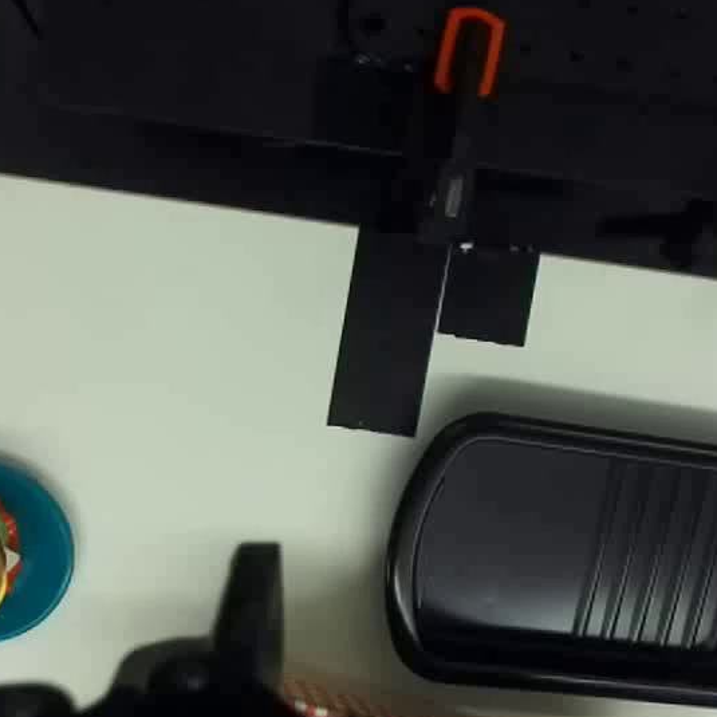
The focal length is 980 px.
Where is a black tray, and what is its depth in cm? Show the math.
Location: (601, 550)
Opposite edges: (589, 692), (622, 433)
Span in pixels = sqrt((622 - 589)^2 + (692 - 433)^2) = 261 px
Actual span ≈ 15.0 cm
Depth = focal length * actual span / span in pixels = 980 * 15.0 / 261 = 56.3 cm
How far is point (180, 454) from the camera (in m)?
0.527
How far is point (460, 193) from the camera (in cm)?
45.4
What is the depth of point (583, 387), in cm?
55.2
